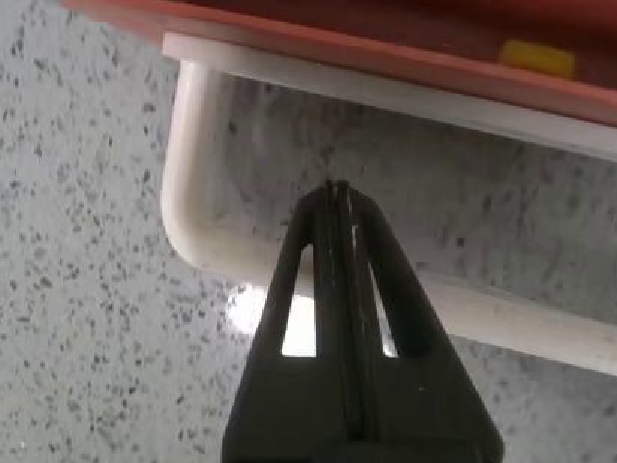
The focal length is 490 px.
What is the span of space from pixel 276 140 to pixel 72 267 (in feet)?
0.28

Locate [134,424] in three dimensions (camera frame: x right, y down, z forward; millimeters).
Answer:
(-65, 71, 178)

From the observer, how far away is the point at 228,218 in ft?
0.52

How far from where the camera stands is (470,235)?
0.15m

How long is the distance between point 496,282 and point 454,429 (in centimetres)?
9.8

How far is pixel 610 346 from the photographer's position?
0.445 ft

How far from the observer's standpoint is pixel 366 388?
2.86 inches

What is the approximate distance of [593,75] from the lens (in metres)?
0.14

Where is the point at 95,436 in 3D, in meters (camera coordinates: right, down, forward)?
(-0.080, 0.077, 0.181)

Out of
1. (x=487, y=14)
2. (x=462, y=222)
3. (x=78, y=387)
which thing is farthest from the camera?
(x=78, y=387)

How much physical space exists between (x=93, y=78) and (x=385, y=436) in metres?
0.14

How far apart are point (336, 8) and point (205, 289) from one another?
0.10m

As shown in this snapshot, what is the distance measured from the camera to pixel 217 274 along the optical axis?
164 millimetres

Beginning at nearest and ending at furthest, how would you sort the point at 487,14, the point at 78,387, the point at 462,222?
the point at 487,14 → the point at 462,222 → the point at 78,387

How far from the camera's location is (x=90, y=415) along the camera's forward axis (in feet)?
0.59

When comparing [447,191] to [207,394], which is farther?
[207,394]

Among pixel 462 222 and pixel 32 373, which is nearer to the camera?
pixel 462 222

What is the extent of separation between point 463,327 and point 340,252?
6.2 cm

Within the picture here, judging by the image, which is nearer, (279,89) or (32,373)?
(279,89)

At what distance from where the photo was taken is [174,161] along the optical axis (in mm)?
145

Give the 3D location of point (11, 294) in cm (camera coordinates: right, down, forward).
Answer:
(-10.7, 2.3, 17.2)

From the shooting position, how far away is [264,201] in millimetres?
158

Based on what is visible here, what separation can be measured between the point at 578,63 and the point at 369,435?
0.12 metres
